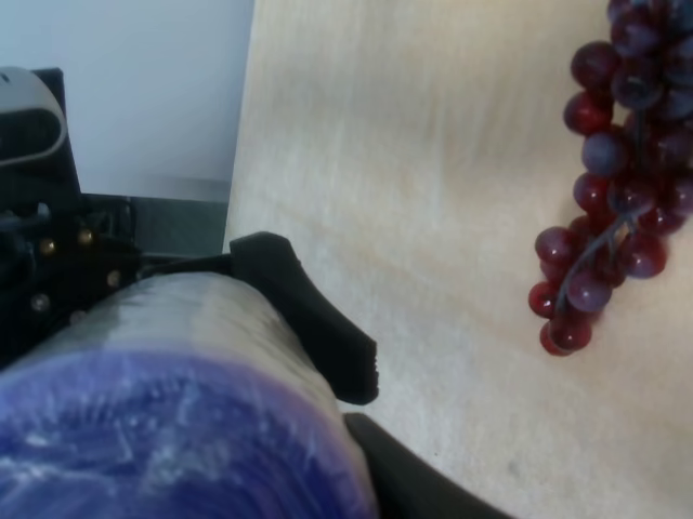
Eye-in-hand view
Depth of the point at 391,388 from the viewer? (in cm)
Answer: 52 cm
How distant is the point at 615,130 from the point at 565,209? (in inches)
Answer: 3 in
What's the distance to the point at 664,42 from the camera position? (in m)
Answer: 0.25 m
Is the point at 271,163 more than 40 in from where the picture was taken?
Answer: no
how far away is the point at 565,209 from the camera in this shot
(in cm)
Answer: 37 cm
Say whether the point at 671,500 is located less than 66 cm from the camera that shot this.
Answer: yes
